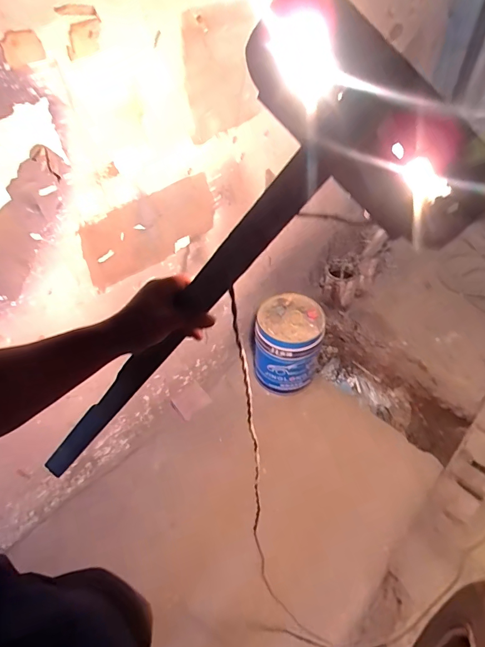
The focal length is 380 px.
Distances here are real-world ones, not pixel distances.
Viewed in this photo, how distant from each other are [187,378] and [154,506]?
0.478 m

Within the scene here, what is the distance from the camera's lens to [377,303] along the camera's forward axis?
2042mm

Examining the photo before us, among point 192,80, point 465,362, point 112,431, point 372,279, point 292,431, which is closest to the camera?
point 192,80

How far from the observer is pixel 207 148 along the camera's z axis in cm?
102.0

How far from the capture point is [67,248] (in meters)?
0.857

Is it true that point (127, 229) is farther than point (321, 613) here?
No

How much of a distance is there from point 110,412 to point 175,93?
2.229ft

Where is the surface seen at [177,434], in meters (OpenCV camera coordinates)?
(-0.255, 0.436, 1.505)

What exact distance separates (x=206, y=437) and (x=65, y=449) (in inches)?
33.56

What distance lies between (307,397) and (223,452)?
0.426 meters

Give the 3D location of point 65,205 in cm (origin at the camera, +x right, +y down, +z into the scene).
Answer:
(-37.2, -24.8, 80.6)

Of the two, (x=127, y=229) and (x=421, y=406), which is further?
(x=421, y=406)

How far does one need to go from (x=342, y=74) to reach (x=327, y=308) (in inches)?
60.68

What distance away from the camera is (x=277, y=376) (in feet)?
5.039

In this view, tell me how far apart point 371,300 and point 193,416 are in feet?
3.721

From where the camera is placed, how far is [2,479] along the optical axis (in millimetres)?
1083

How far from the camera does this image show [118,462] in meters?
1.449

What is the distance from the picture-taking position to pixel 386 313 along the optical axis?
6.526ft

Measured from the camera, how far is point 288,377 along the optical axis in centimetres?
152.8

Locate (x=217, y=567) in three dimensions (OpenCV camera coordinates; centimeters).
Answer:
(-8.2, 78.9, 124.3)

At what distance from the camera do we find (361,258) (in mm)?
2008

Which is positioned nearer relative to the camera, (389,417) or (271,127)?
(271,127)

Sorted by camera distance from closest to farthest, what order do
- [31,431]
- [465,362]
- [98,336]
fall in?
1. [98,336]
2. [31,431]
3. [465,362]
